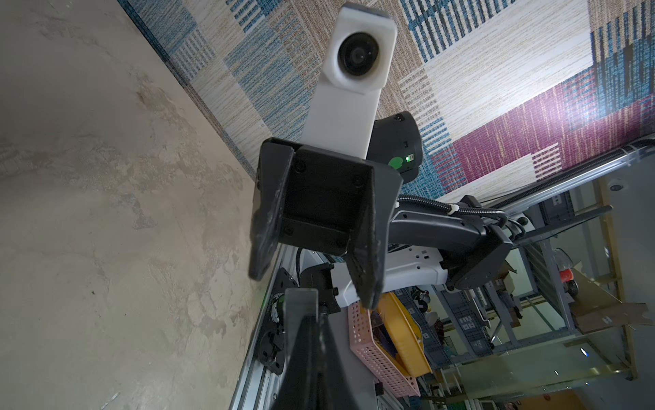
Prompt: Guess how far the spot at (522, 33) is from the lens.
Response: 0.483 m

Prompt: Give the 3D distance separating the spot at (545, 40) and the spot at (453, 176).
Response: 0.316 m

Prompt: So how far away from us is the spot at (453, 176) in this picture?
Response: 0.641 m

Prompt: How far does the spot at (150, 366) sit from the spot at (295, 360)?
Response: 0.301 m

